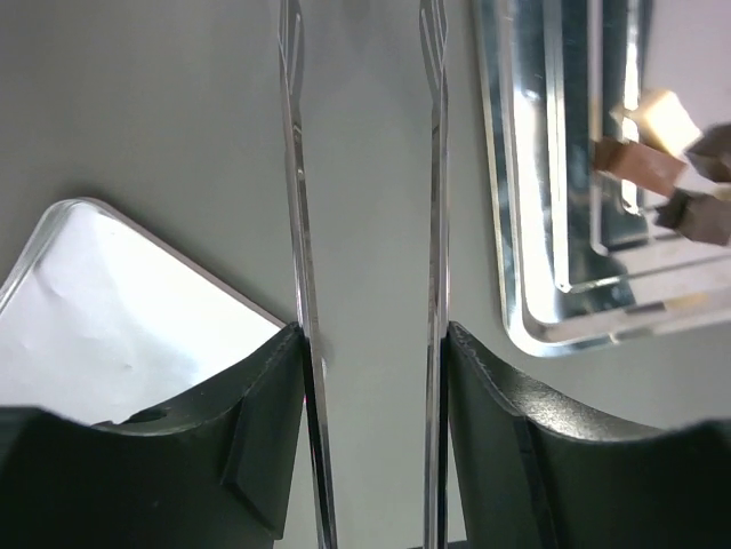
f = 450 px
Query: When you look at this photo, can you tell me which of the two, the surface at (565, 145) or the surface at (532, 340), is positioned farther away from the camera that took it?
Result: The surface at (532, 340) is more distant.
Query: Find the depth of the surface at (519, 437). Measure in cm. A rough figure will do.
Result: About 7 centimeters.
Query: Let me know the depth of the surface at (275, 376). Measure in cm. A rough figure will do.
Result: The camera is 10 centimeters from the surface at (275, 376).
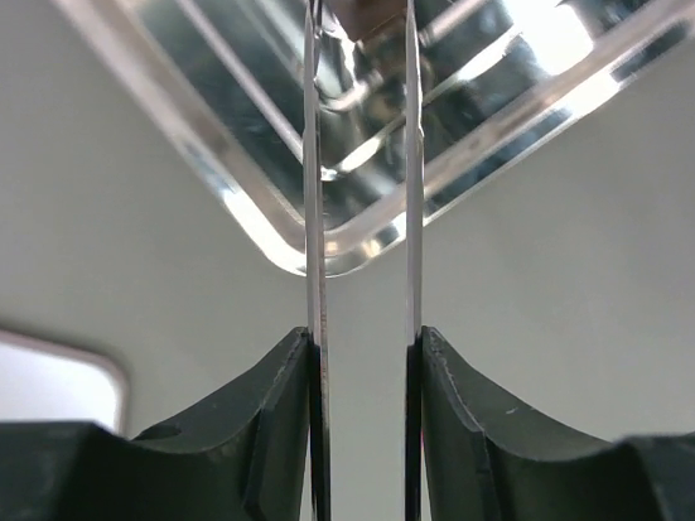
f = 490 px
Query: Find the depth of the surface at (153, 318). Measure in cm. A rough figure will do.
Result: About 27 centimeters.
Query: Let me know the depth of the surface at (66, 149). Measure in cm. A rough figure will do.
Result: The camera is 25 centimeters from the surface at (66, 149).
